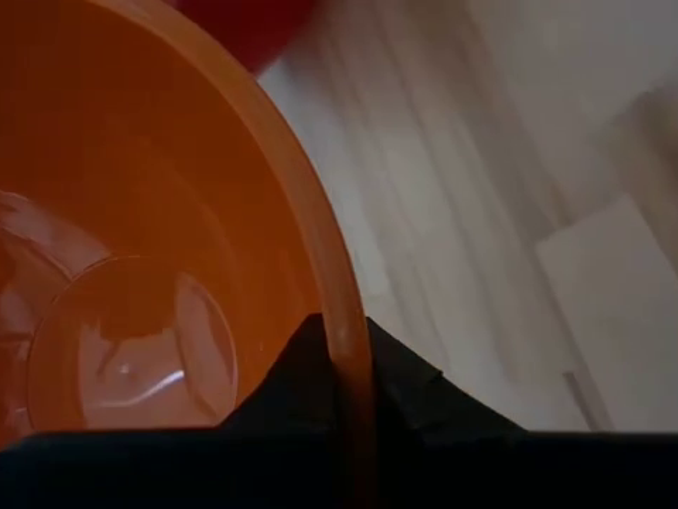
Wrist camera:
Tell me how far into the scene point x=194, y=64 sits, measured from the camera. Round it.
About 9 cm
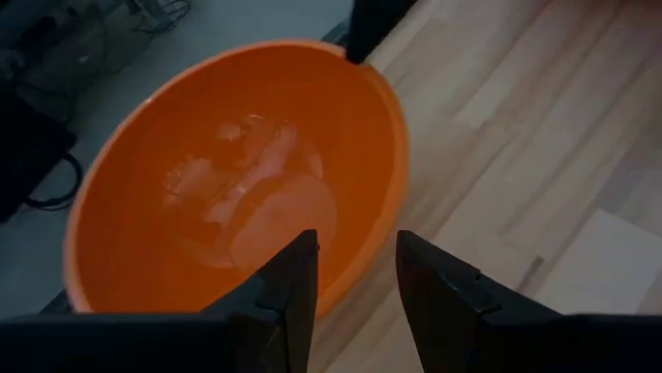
Tell me how far into the scene point x=416, y=28 sits, measured from the camera. Round it.
About 36 cm
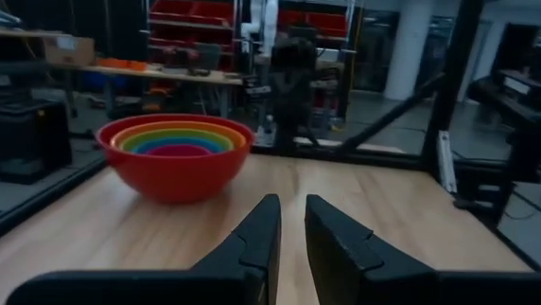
Tell me how far into the scene point x=162, y=188 sits, measured from the camera. Round it.
About 46 cm
